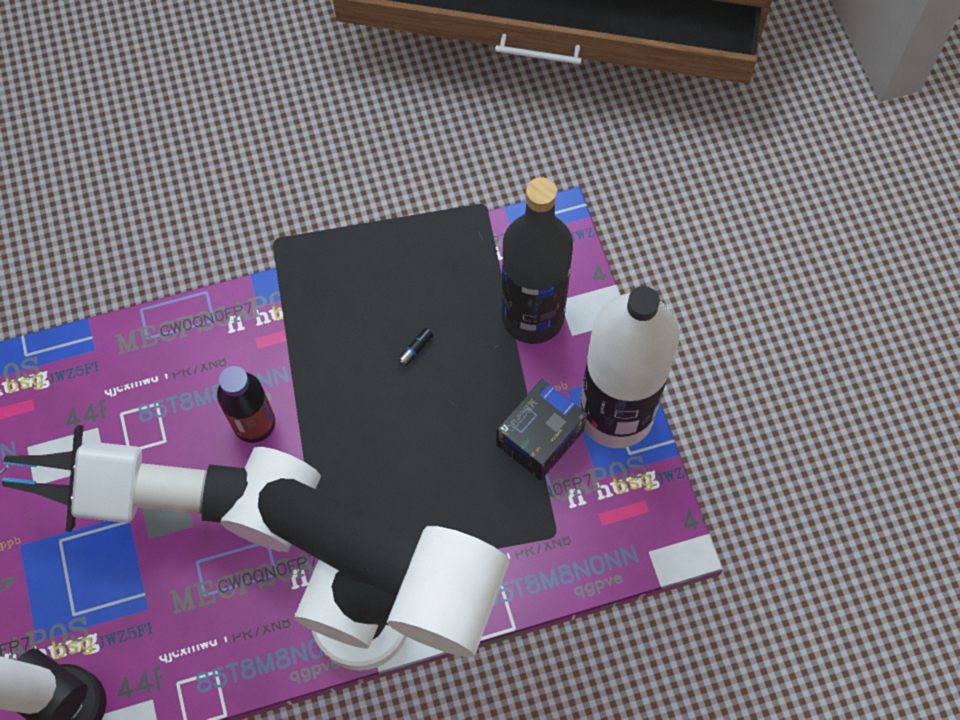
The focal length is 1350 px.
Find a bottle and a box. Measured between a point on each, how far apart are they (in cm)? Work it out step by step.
Bottle: at (245, 405), depth ≈ 147.1 cm
Box: at (541, 429), depth ≈ 150.7 cm
Offset in the image plane ≈ 32.5 cm
Depth offset = 150.7 - 147.1 = 3.6 cm
Total distance = sqrt(offset in the image plane^2 + depth offset^2) = sqrt(32.5^2 + 3.6^2) = 32.7 cm
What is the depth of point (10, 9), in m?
2.698
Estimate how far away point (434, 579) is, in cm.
113.6
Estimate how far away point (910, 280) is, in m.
2.454
